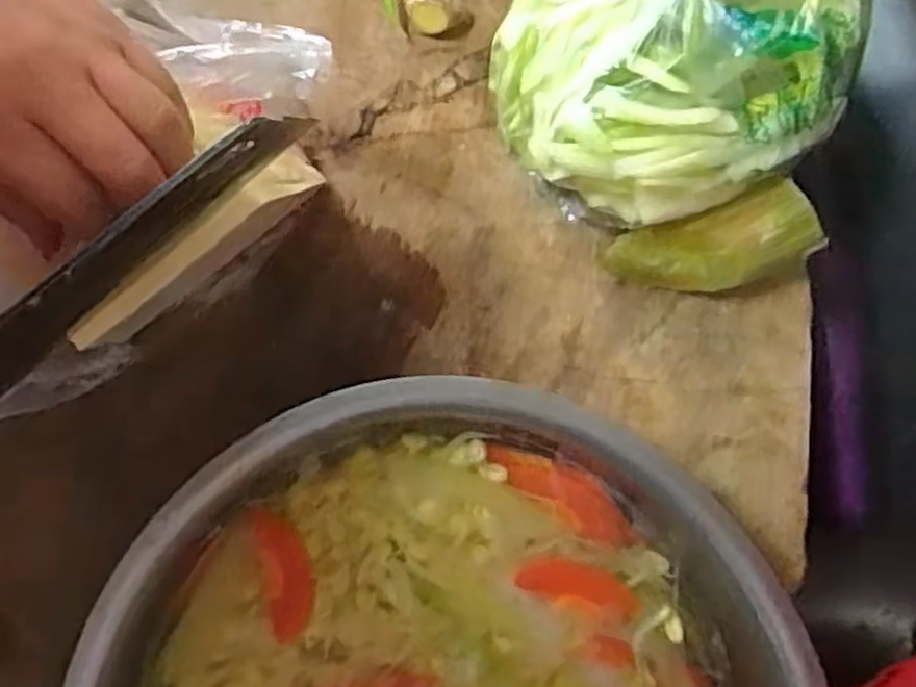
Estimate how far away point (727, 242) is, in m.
0.325
